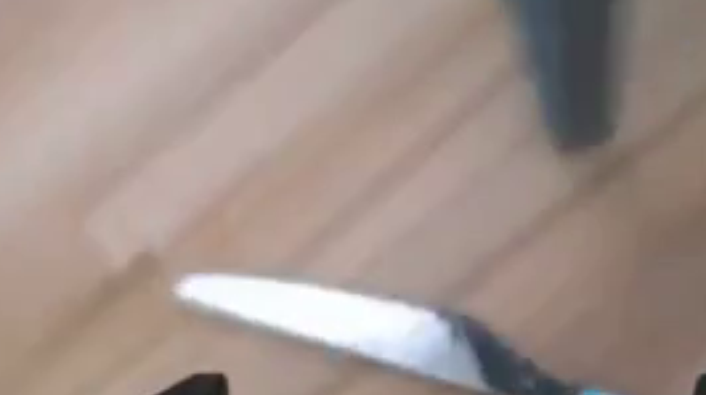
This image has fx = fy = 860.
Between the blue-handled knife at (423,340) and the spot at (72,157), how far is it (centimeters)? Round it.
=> Somewhere around 12cm.
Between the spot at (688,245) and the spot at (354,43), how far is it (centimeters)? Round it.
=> Somewhere around 11cm.
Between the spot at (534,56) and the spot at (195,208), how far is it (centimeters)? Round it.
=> Somewhere around 10cm.
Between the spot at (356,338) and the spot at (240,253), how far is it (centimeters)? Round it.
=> Somewhere around 4cm.
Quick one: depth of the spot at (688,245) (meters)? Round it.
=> About 0.21m from the camera.
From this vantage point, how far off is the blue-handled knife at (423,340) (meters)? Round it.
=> 0.22m or so.
